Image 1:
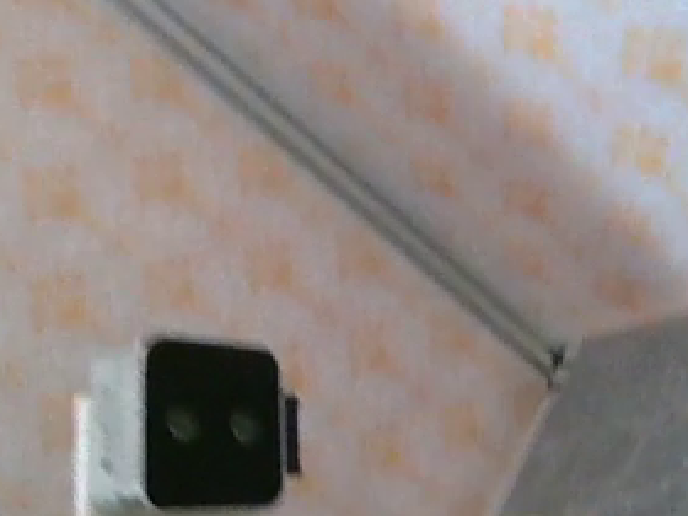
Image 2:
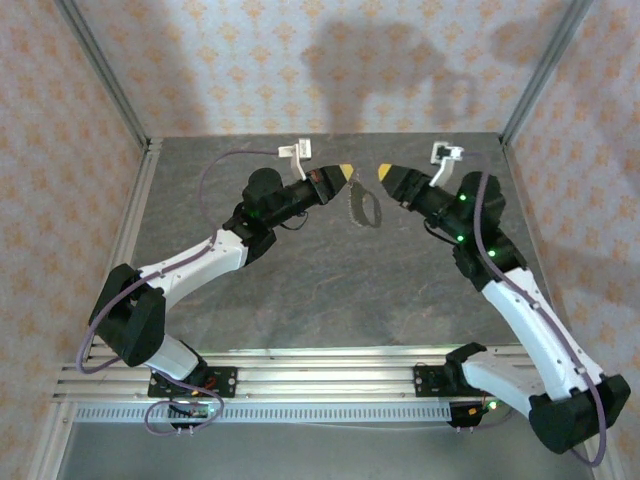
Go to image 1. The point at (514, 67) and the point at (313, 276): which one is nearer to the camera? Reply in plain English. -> The point at (514, 67) is in front.
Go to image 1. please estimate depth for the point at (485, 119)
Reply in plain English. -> Roughly 79.0 cm.
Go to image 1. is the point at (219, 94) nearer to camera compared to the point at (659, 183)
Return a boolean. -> false
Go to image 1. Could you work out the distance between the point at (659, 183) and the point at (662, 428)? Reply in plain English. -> ~19.4 cm
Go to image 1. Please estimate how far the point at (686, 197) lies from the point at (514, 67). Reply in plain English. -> Estimated: 16.8 cm.
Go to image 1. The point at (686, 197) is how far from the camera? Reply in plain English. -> 73.0 cm, roughly.
